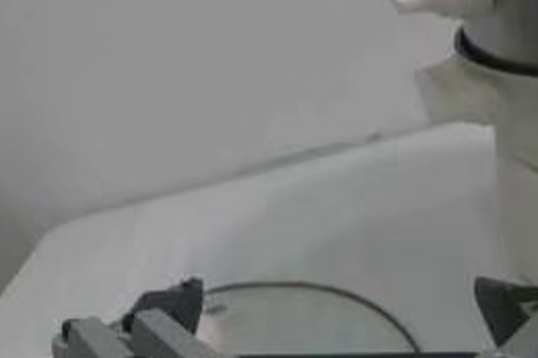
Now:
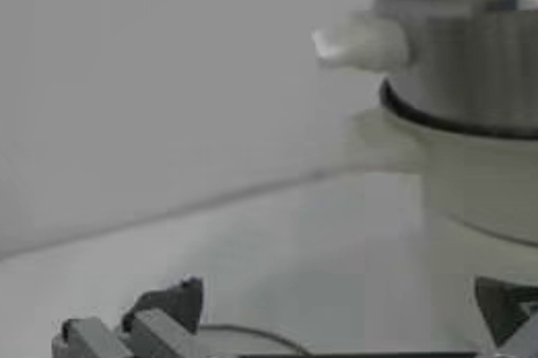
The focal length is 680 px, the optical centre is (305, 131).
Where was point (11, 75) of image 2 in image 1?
[75, 42]
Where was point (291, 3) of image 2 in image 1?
out of view
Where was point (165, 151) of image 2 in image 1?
[227, 115]
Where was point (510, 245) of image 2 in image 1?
out of view
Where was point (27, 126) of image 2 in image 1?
[92, 92]
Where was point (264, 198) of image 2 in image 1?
[326, 161]
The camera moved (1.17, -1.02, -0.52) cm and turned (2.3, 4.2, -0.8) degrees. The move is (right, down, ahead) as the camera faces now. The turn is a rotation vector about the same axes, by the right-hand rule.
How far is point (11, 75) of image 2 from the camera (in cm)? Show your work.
In image 1: (75, 42)
Lens distortion: small
Corrected for the turn = (75, 42) rotated by (-2.3, -4.2, 0.8) degrees = (20, 64)
Shift in y = 64 − 75 = -11 px
Pixels from centre = 64 − 131 = -67 px
Depth = (focal length × move down − pixels from centre × move ahead) / shift = (680 × (-1.02) − (-67) × (-0.52)) / (-11) = (-693.6 − 34.84) / (-11) = -728.44 / (-11) = 66.2 cm
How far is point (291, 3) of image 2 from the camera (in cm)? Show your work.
In image 1: out of view, so can't triangulate
Depth ≈ 66.1 cm
